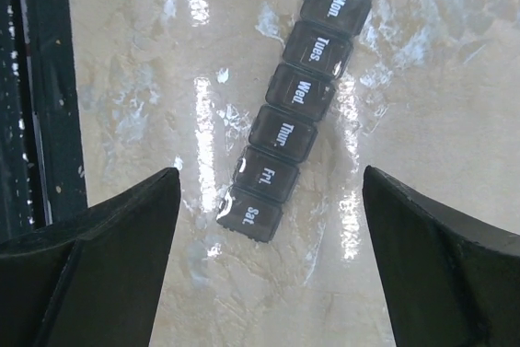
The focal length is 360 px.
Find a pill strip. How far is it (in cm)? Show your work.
Pixel: (335, 10)
Opposite edges: (273, 75), (332, 100)
Span in the image = √((332 - 273)² + (100 - 75)²) = 64 px
Real span ≈ 4.0 cm
Depth = focal length × real span / span in the image = 360 × 4.0 / 64 = 22.5 cm
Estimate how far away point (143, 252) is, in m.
0.11
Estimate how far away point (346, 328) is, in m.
0.26
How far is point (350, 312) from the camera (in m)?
0.26
